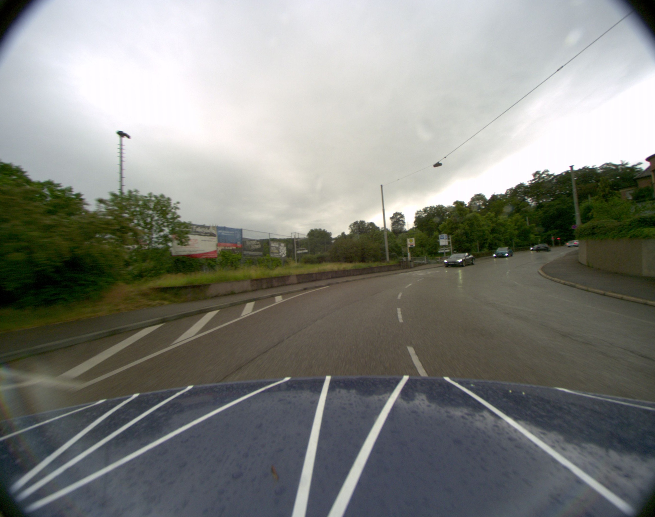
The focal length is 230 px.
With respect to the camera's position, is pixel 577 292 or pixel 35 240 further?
pixel 577 292

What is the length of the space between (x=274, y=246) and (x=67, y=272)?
22.1 metres

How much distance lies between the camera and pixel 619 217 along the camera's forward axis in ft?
48.1

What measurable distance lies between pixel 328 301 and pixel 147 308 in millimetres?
5922

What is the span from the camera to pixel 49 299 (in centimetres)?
591

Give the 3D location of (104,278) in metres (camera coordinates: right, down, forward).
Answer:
(-6.83, 0.52, 7.00)

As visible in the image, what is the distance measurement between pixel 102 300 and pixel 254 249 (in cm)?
1876

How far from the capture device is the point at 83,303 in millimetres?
6453

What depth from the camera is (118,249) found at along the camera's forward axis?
26.7 feet

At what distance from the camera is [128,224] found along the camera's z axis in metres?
6.77

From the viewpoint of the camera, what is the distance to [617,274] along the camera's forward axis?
1142 cm

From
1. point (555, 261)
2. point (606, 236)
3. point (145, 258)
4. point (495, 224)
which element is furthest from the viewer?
point (495, 224)

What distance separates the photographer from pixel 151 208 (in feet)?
51.7

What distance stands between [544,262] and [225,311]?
2725 cm

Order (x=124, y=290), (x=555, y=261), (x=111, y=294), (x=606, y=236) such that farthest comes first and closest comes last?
(x=555, y=261)
(x=606, y=236)
(x=124, y=290)
(x=111, y=294)

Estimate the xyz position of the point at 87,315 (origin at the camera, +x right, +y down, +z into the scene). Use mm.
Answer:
(-6431, 1454, 6128)

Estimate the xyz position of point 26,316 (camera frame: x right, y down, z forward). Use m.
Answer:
(-7.20, 1.32, 5.49)

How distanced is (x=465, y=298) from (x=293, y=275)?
9.14 meters

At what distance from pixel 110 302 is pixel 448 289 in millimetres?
13012

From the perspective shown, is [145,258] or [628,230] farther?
[145,258]

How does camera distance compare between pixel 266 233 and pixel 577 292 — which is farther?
pixel 266 233

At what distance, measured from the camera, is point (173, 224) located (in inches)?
658

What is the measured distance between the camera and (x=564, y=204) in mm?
78672
